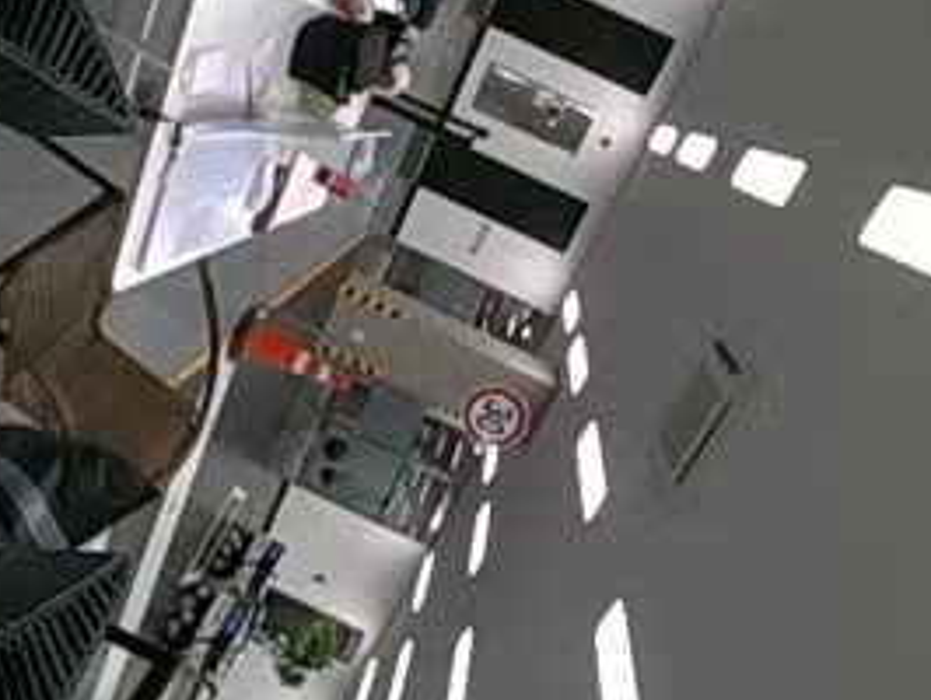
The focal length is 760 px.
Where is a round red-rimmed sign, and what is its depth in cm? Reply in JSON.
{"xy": [495, 411], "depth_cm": 527.7}
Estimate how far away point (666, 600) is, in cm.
356.4
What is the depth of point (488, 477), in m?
9.24
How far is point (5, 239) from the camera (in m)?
2.07
